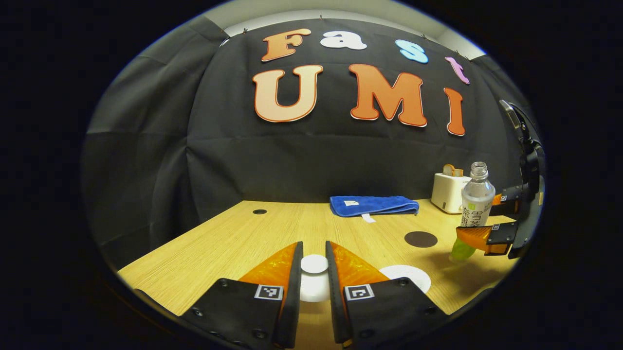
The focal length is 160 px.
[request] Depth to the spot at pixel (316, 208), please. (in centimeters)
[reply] Roughly 66.0 cm
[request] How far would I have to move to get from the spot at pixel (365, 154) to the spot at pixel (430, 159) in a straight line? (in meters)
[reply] Roughly 0.349 m
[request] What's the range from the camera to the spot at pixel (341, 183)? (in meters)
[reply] Roughly 0.681 m
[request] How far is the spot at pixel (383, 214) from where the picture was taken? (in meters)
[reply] Roughly 0.542 m
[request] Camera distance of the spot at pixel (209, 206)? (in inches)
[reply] Roughly 25.4 in
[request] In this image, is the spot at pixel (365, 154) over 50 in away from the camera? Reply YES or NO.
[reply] NO
